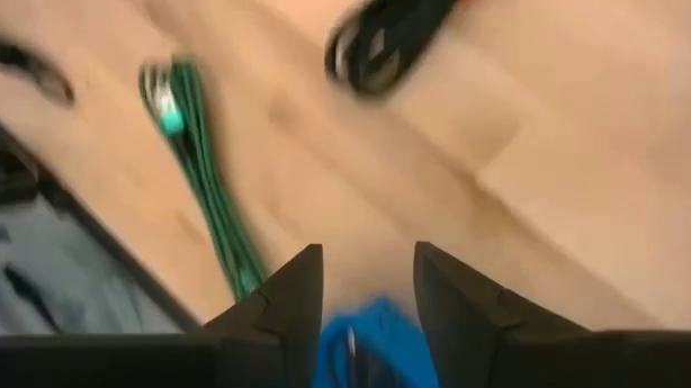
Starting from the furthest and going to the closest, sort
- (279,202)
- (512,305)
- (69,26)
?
1. (69,26)
2. (279,202)
3. (512,305)

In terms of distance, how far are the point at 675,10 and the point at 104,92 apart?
32.1cm

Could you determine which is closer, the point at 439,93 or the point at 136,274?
the point at 439,93

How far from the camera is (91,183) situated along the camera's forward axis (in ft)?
0.91

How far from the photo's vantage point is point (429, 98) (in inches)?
7.14

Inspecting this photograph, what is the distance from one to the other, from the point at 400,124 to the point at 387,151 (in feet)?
0.05

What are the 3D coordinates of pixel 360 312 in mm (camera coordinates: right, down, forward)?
(9, 69, 215)

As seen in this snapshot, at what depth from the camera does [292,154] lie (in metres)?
0.21

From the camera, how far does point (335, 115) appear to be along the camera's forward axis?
0.653 feet

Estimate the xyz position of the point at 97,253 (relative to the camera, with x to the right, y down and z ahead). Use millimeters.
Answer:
(-200, 48, 287)

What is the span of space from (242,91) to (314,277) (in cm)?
16.4

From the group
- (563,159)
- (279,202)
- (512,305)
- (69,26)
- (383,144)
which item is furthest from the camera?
(69,26)

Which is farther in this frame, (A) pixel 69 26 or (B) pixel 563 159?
(A) pixel 69 26

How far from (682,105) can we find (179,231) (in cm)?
27.9

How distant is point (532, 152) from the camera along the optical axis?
0.17m

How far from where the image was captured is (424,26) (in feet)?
0.51

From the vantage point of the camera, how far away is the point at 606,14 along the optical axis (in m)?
0.15

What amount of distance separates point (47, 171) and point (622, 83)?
385mm

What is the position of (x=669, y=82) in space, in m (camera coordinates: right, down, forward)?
(0.130, -0.045, 0.149)

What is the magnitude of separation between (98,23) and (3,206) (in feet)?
0.52

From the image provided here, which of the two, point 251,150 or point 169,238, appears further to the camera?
point 169,238

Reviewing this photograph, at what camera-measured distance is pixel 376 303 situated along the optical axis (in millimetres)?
207

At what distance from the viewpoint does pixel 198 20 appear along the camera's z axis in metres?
0.22
